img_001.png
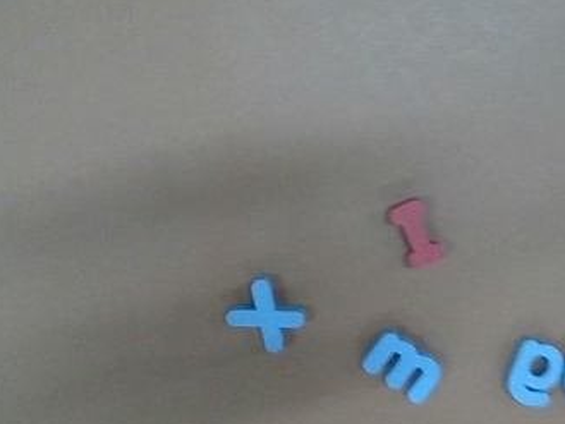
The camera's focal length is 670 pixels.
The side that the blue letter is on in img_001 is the right.
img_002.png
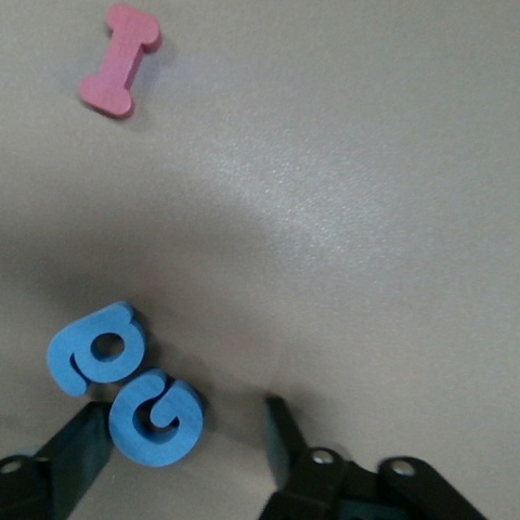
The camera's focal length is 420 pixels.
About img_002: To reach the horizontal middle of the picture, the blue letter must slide right.
